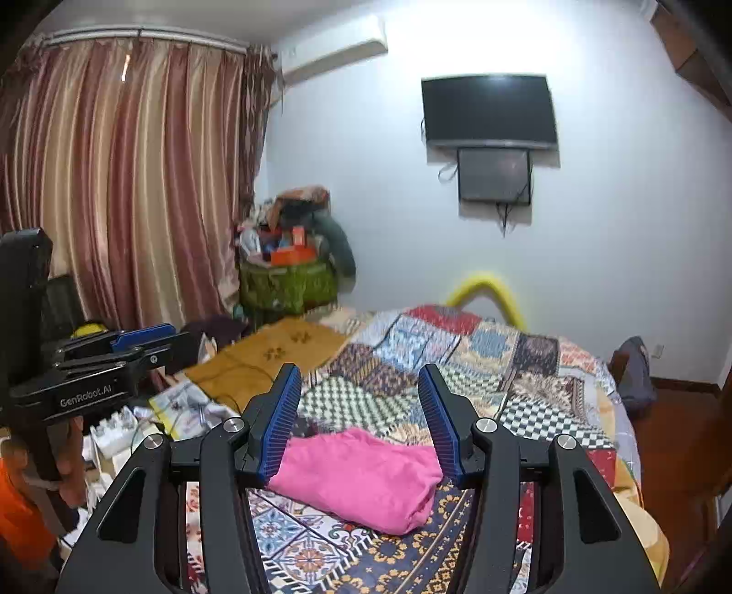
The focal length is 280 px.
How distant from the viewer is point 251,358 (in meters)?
0.857

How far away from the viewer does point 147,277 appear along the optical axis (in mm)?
1306

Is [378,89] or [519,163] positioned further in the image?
[378,89]

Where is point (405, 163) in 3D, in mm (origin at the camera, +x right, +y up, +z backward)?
(284, 835, -1538)

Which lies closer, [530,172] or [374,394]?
[374,394]

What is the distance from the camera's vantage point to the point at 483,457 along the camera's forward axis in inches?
2.70

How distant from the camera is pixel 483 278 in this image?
149.3cm

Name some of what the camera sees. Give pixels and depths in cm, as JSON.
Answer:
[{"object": "green basket", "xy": [289, 284], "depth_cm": 167.1}, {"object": "television", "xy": [488, 111], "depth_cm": 111.2}]

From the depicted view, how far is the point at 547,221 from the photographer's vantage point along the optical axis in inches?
47.59

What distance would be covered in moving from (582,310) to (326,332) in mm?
1384

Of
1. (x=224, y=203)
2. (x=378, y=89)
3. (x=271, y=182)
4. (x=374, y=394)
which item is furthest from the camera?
(x=271, y=182)

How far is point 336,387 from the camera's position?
2.268 ft

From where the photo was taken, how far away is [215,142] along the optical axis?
160.4cm

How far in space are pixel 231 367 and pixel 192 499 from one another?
0.530 meters

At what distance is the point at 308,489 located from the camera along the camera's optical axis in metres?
0.311

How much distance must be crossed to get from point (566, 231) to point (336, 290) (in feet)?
5.096

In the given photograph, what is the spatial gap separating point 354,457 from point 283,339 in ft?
2.216

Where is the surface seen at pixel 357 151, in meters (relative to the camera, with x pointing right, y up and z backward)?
(-0.002, 0.991, -1.671)
